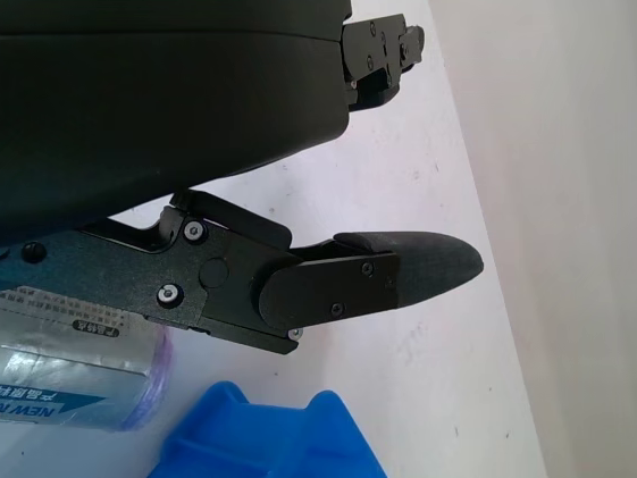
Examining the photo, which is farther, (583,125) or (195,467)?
(583,125)

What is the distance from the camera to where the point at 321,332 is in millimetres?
259

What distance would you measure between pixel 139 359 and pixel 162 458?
0.226 ft

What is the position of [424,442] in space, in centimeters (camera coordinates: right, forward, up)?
(7.9, 33.3, -15.2)

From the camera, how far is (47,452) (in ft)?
0.479

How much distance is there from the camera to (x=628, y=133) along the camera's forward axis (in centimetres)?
39.2

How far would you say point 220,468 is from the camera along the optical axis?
0.507ft

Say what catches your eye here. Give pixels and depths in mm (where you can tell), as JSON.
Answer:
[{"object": "clear purple-tinted bottle", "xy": [48, 369]}, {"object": "blue tray", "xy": [270, 460], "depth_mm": 147}]

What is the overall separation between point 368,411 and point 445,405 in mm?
112

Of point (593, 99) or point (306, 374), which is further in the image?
point (593, 99)

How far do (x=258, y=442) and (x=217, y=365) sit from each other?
0.167ft

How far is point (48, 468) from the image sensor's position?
146 mm

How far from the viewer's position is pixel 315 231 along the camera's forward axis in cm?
26.3

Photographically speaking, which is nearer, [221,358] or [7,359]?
[7,359]

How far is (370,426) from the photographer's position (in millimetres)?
285

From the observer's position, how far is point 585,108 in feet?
1.329

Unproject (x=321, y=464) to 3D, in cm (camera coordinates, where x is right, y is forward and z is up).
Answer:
(0.1, 19.0, -9.6)
